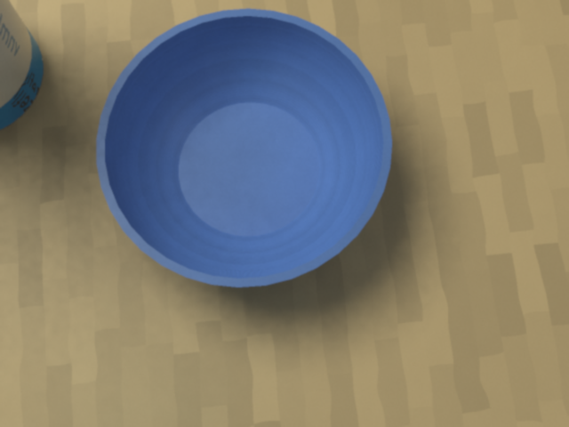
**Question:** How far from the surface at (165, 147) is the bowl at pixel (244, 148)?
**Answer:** 1.2 in

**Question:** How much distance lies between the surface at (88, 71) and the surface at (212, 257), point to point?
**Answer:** 3.8 in

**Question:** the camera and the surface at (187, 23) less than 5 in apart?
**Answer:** No

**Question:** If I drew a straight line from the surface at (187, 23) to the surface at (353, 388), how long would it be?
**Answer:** 5.7 in

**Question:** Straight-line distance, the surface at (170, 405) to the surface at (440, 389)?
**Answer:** 3.8 in

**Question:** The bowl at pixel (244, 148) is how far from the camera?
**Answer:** 12.5 in

